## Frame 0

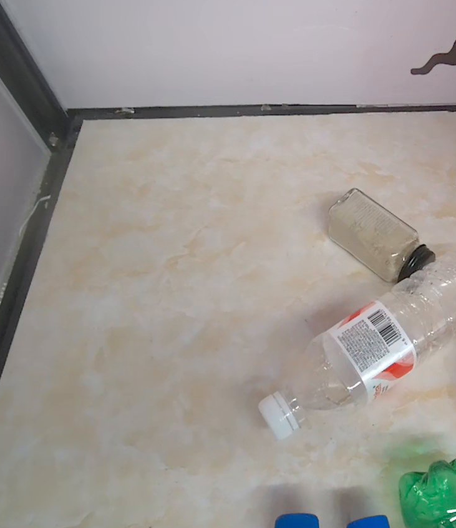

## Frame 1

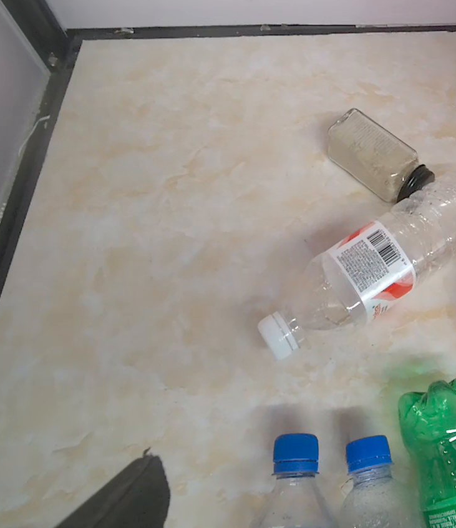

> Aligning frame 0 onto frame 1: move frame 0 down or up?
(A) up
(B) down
(A) up
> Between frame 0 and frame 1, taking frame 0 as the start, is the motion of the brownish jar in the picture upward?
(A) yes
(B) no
(A) yes
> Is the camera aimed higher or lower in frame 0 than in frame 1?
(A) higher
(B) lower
(A) higher
